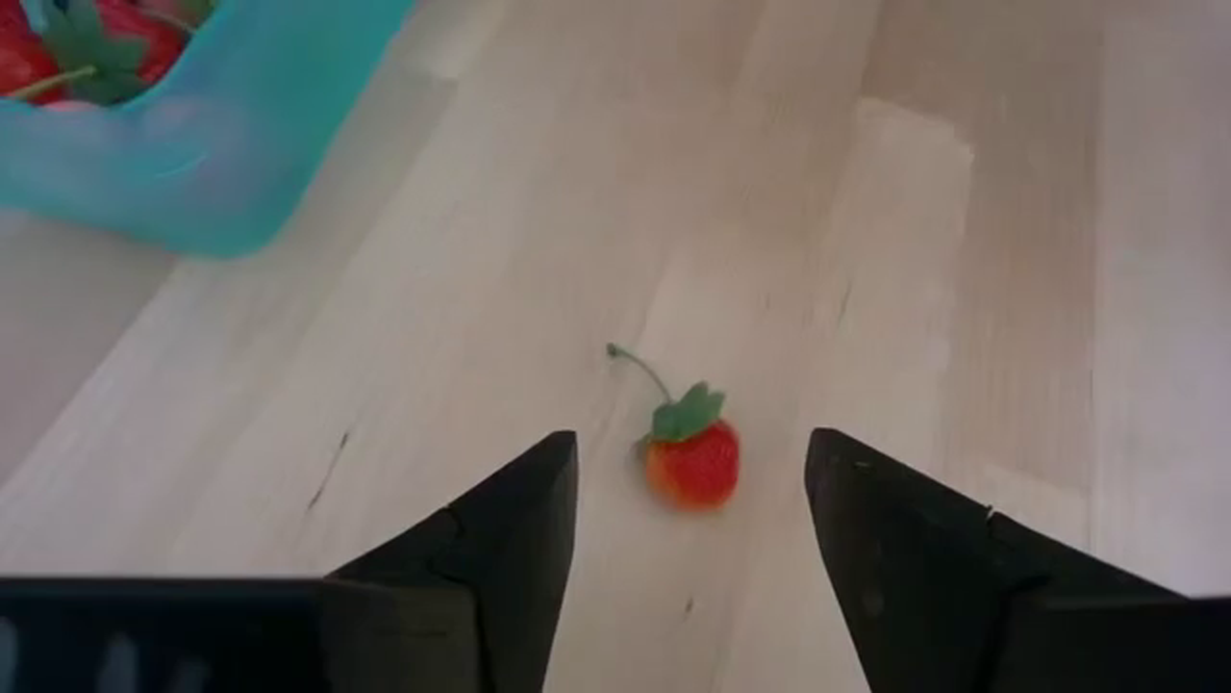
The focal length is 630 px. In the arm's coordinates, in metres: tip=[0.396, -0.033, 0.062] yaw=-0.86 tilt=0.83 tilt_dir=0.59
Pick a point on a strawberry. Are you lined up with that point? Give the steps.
Strawberry: pixel (689, 445)
Where the gripper would land if lowered vertically: (631, 531)
Offset right in the image ≈ 0.015 m
Offset up in the image ≈ 0.022 m
Image right, in the arm's axes = (cos(yaw), sin(yaw)) = (cos(-0.86), sin(-0.86)) = (0.652, -0.758)
Image up, in the arm's axes = (-sin(yaw), cos(yaw)) = (0.758, 0.652)
Move = offset right × image right + offset up × image up = 0.015 × (0.652, -0.758) + 0.022 × (0.758, 0.652) = (0.026, 0.003) m
Target = tip + move = (0.396, -0.033) + (0.026, 0.003) = (0.422, -0.030) m
Length of the move = √(0.026² + 0.003²) = 0.026 m
Lined up (within 0.02 m)? 0.026 ≥ 0.02, so no
